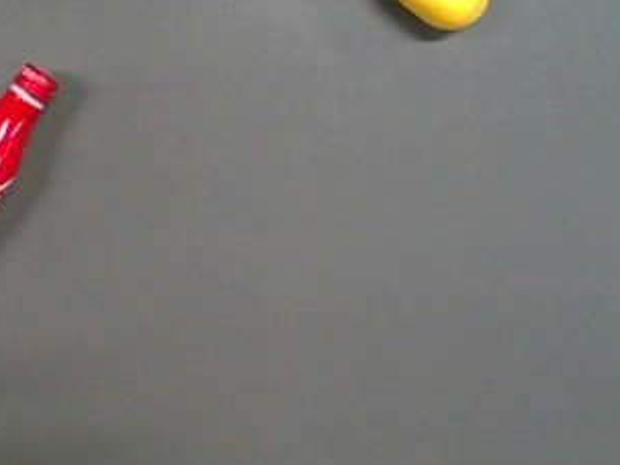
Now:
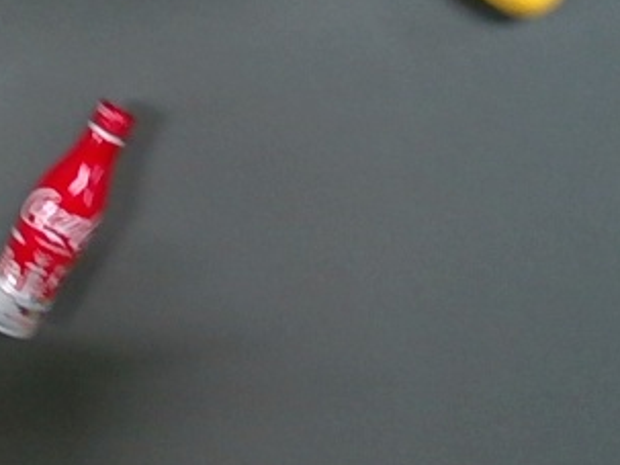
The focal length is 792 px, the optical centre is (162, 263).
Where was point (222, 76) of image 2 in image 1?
[150, 56]
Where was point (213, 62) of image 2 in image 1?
[143, 41]
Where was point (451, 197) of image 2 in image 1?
[365, 202]
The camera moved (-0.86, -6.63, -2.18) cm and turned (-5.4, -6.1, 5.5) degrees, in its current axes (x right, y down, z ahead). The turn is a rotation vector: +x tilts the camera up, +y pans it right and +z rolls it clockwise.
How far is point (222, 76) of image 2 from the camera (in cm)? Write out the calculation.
Match in image 1: (150, 56)
Lens distortion: small
Without the rotation = (150, 56) rotated by (5.4, 6.1, -5.5) degrees = (211, -29)
Shift in y = -29 - 76 = -105 px
Pixels from centre = -29 - 263 = -292 px
Depth = (focal length * move down - pixels from centre * move ahead) / shift = (792 * (-6.63) - (-292) * (-2.18)) / (-105) = (-5250.96 - 636.56) / (-105) = -5887.52 / (-105) = 56.1 cm
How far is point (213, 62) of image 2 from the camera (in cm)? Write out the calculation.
Match in image 1: (143, 41)
Lens distortion: small
Without the rotation = (143, 41) rotated by (5.4, 6.1, -5.5) degrees = (203, -43)
Shift in y = -43 - 62 = -105 px
Pixels from centre = -43 - 263 = -306 px
Depth = (focal length * move down - pixels from centre * move ahead) / shift = (792 * (-6.63) - (-306) * (-2.18)) / (-105) = (-5250.96 - 667.08) / (-105) = -5918.04 / (-105) = 56.4 cm
